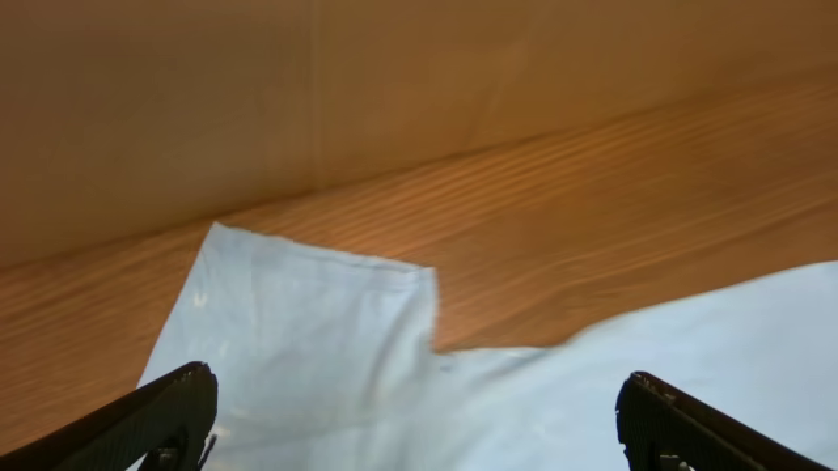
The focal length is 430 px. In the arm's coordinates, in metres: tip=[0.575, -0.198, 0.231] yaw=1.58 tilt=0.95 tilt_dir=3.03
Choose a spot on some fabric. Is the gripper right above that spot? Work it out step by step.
Fabric: pixel (304, 319)
Going straight down, the gripper lands at: (359, 435)
Gap right in the image: about -0.048 m
Gap up in the image: about 0.078 m
Image right, in the arm's axes = (cos(yaw), sin(yaw)) = (cos(1.58), sin(1.58)) = (-0.009, 1.000)
Image up, in the arm's axes = (-sin(yaw), cos(yaw)) = (-1.000, -0.009)
Move = gap right * image right + gap up * image up = -0.048 * (-0.009, 1.000) + 0.078 * (-1.000, -0.009) = (-0.078, -0.049) m
New position = tip + move = (0.575, -0.198) + (-0.078, -0.049) = (0.497, -0.247) m
Distance to move = sqrt((-0.078)^2 + (-0.049)^2) = 0.092 m
Lined up (within 0.02 m)? 0.092 >= 0.02, so no
